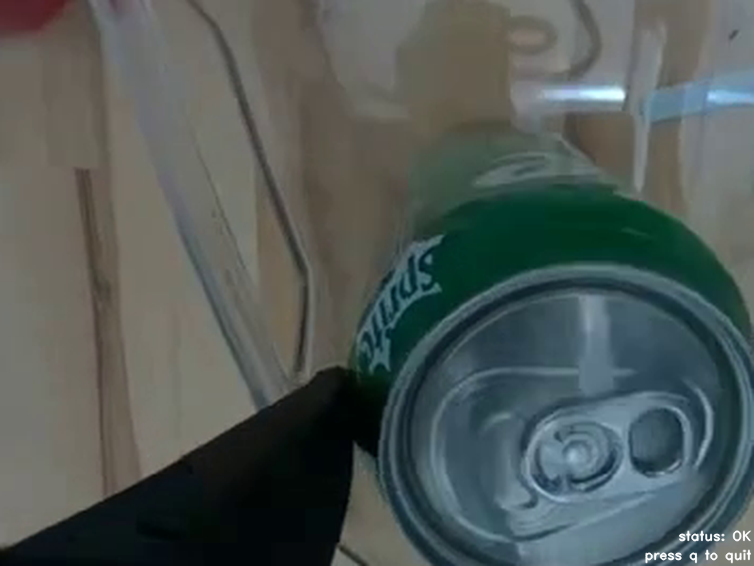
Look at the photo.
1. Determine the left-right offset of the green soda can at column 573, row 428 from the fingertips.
right by 0.003 m
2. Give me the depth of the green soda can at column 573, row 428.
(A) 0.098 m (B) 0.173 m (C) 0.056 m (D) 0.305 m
(A) 0.098 m
